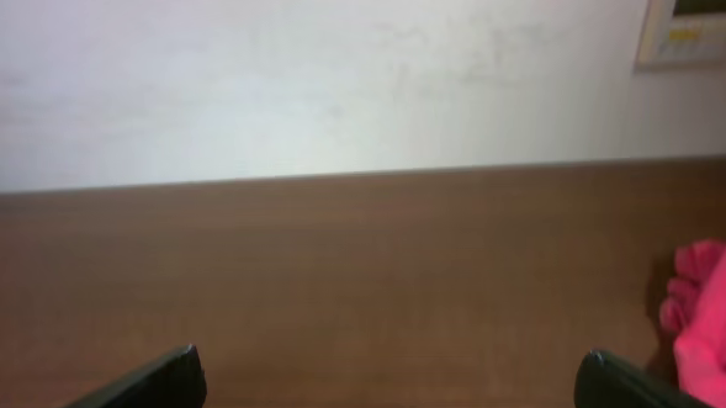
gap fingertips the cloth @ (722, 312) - 12.2 in.
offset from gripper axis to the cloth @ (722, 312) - Right 9.5 in, then down 4.3 in.
